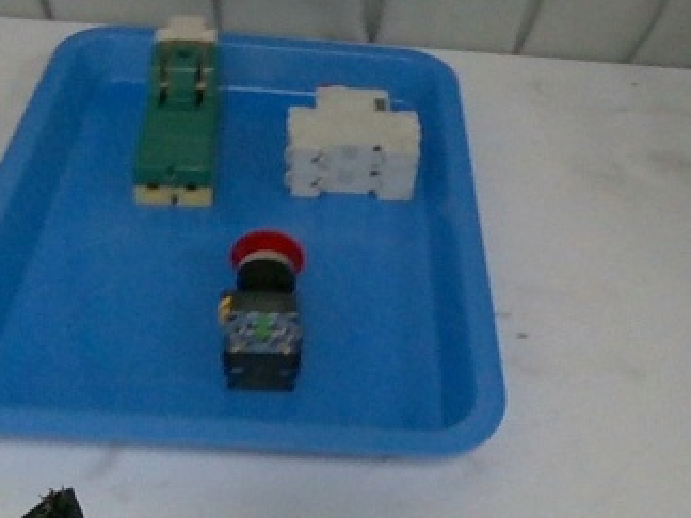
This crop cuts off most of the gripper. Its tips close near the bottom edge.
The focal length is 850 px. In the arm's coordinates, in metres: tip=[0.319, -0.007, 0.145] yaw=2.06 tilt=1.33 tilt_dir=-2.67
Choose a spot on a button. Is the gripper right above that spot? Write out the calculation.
Button: pixel (265, 316)
Spot straight below the gripper: below the image
Error right in the image ≈ -0.027 m
Error up in the image ≈ 0.233 m
Image right, in the arm's axes = (cos(yaw), sin(yaw)) = (cos(2.06), sin(2.06)) = (-0.470, 0.883)
Image up, in the arm's axes = (-sin(yaw), cos(yaw)) = (-0.883, -0.470)
Move = error right × image right + error up × image up = -0.027 × (-0.470, 0.883) + 0.233 × (-0.883, -0.470) = (-0.193, -0.133) m
Target = tip + move = (0.319, -0.007) + (-0.193, -0.133) = (0.126, -0.140) m
Length of the move = √((-0.193)² + (-0.133)²) = 0.234 m
Lined up (within 0.02 m)? 0.234 ≥ 0.02, so no
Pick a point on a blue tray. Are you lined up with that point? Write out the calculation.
Blue tray: pixel (65, 316)
Spot straight below the gripper: below the image
Error right in the image ≈ -0.129 m
Error up in the image ≈ 0.258 m
Image right, in the arm's axes = (cos(yaw), sin(yaw)) = (cos(2.06), sin(2.06)) = (-0.470, 0.883)
Image up, in the arm's axes = (-sin(yaw), cos(yaw)) = (-0.883, -0.470)
Move = error right × image right + error up × image up = -0.129 × (-0.470, 0.883) + 0.258 × (-0.883, -0.470) = (-0.167, -0.235) m
Target = tip + move = (0.319, -0.007) + (-0.167, -0.235) = (0.152, -0.242) m
Length of the move = √((-0.167)² + (-0.235)²) = 0.288 m
Lined up (within 0.02 m)? 0.288 ≥ 0.02, so no
